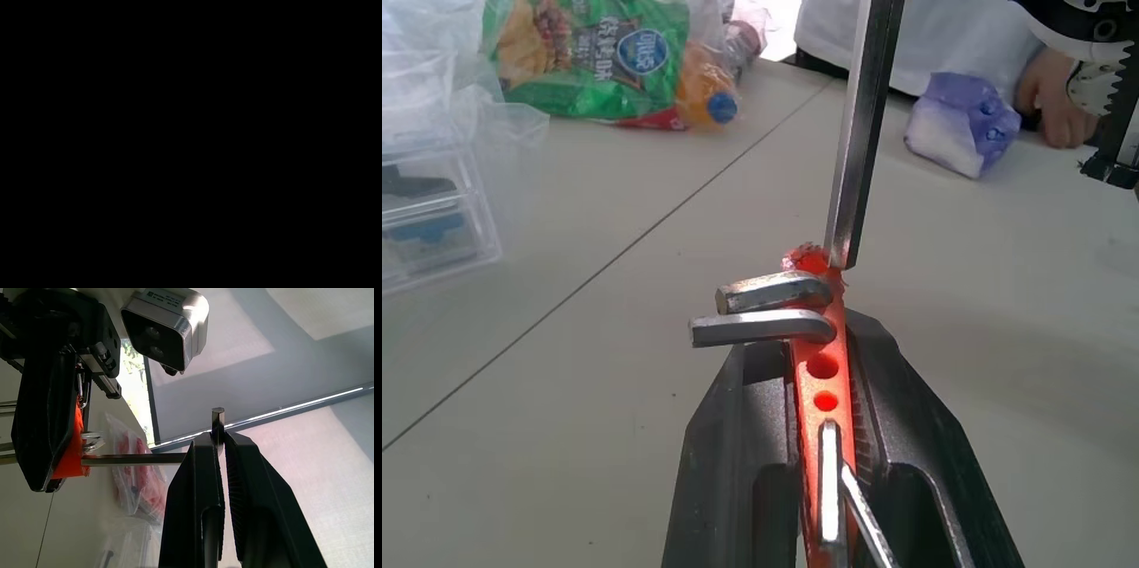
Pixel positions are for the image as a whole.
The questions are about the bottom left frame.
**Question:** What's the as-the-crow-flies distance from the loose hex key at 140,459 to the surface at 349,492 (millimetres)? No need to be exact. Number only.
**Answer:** 744

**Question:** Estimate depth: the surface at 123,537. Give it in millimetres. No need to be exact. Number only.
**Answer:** 406

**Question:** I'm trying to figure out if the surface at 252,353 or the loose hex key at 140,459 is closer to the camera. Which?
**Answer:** loose hex key at 140,459

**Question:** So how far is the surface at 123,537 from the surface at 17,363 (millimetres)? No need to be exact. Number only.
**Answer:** 364

